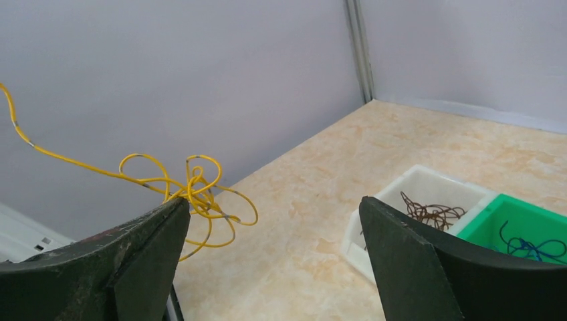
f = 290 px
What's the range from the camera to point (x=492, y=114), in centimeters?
62.7
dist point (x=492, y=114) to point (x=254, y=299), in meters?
0.621
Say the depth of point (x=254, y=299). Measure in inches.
17.2
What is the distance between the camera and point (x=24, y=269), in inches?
2.3
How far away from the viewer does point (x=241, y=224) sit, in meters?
0.592
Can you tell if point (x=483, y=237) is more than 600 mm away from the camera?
no
